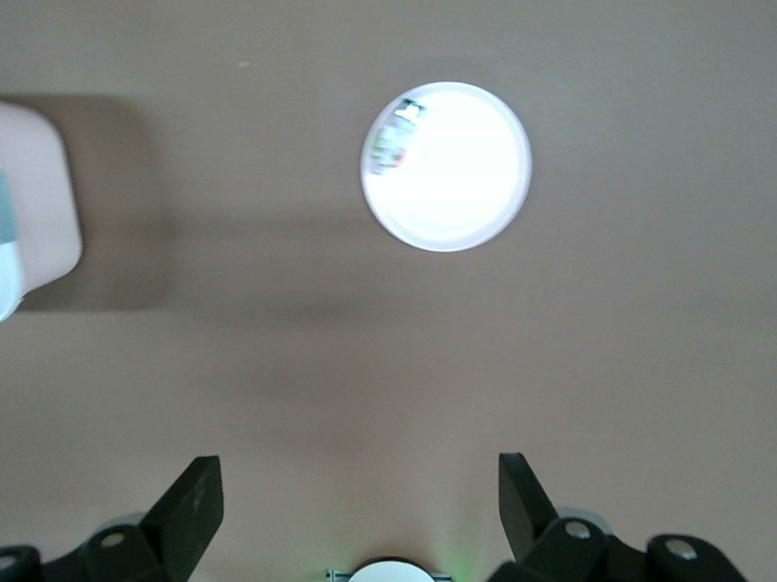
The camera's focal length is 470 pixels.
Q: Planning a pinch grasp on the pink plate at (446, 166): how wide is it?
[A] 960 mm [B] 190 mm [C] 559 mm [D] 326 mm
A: B
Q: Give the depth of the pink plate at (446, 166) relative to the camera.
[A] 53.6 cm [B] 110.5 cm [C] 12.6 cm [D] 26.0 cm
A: A
